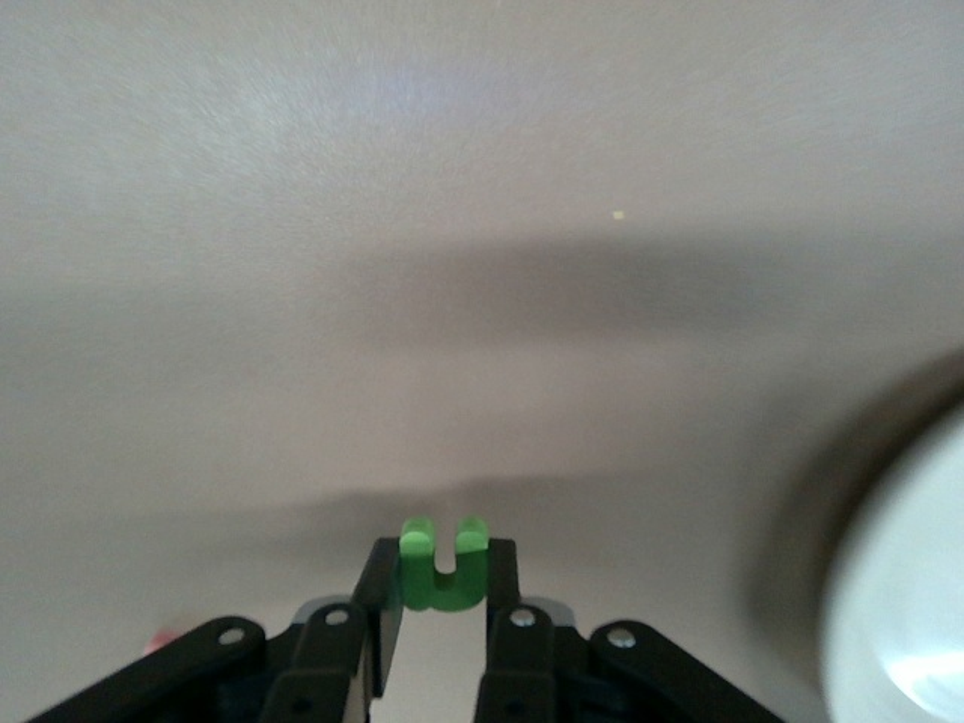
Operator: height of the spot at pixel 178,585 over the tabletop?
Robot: roughly 0.0 cm
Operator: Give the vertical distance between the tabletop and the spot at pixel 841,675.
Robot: roughly 1.9 cm
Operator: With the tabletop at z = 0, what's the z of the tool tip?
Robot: roughly 3.5 cm
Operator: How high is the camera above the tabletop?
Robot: roughly 17.8 cm
